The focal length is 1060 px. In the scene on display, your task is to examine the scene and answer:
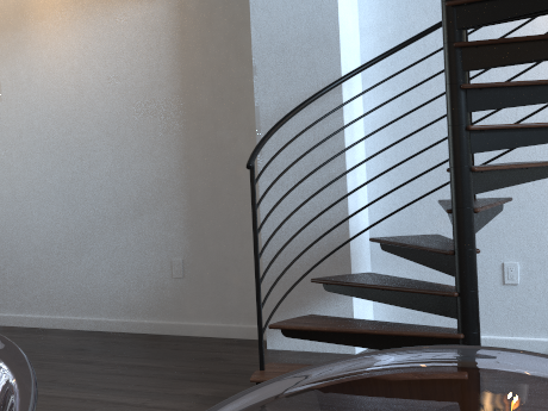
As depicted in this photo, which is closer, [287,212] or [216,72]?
[287,212]

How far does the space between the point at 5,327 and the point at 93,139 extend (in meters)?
1.67

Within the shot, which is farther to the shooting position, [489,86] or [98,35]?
[98,35]

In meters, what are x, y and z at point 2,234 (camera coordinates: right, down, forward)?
(-2.11, 0.23, 8.09)

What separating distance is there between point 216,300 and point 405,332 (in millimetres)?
2468

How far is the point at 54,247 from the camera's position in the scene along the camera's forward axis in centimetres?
786

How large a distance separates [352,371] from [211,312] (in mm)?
6305

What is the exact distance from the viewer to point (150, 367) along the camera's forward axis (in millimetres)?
6248

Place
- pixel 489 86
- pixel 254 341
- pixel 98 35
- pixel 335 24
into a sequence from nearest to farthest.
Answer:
pixel 489 86 < pixel 335 24 < pixel 254 341 < pixel 98 35

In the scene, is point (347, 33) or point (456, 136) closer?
point (456, 136)

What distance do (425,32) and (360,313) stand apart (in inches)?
70.1

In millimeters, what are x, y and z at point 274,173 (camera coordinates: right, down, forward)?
(1, -202, 6630)

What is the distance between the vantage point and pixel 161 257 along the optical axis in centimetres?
742

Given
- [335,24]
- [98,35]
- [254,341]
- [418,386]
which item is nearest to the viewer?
[418,386]

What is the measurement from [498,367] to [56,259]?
7146 millimetres

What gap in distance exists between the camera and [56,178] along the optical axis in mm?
7813

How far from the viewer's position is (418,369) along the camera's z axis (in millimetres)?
986

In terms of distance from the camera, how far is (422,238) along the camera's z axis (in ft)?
18.4

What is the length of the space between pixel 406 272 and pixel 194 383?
1.59 metres

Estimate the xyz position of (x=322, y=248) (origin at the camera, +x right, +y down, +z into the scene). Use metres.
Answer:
(0.29, 0.26, 6.51)

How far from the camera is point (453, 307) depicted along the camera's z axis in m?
4.93

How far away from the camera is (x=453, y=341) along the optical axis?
4913mm

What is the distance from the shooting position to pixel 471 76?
633cm
